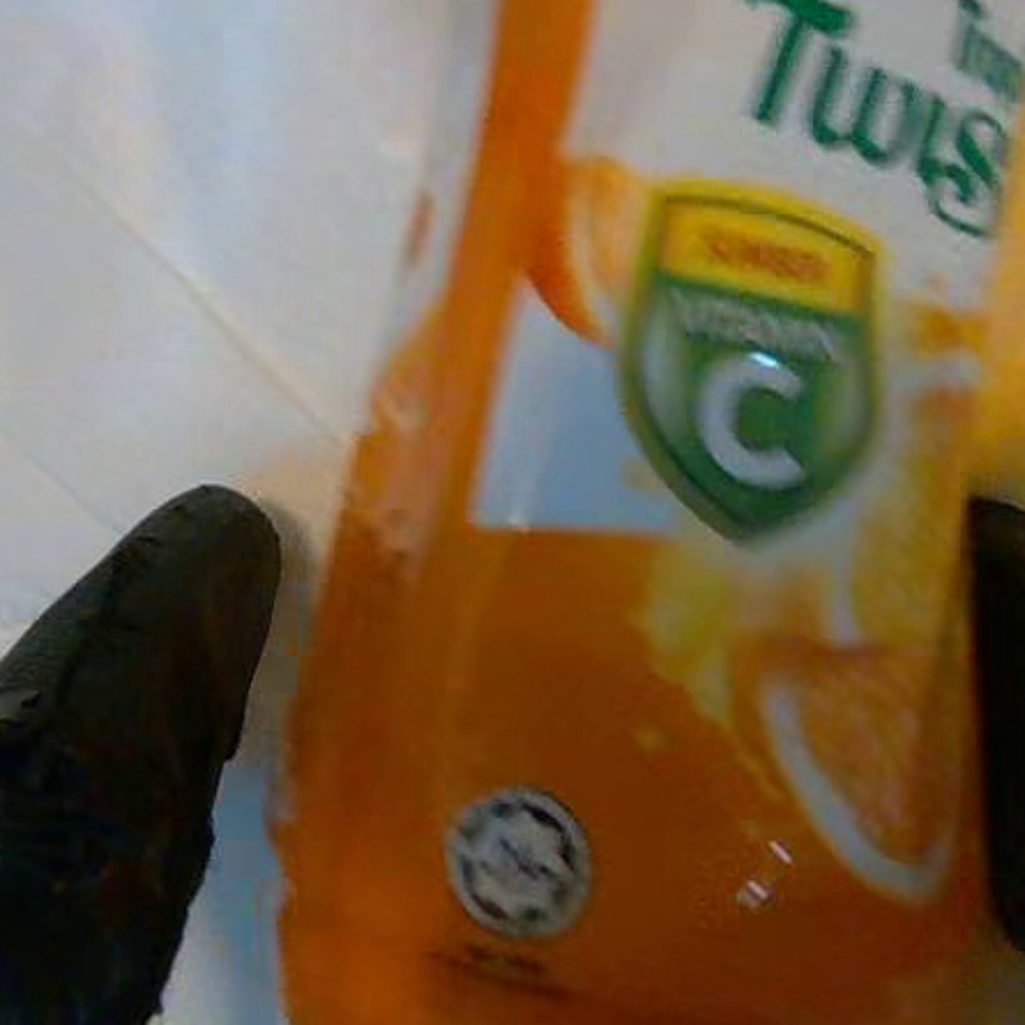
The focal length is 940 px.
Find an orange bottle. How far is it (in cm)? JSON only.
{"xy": [634, 738], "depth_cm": 7.1}
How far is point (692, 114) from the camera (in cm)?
7.2
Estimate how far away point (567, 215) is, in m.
0.073
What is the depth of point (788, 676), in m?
0.071
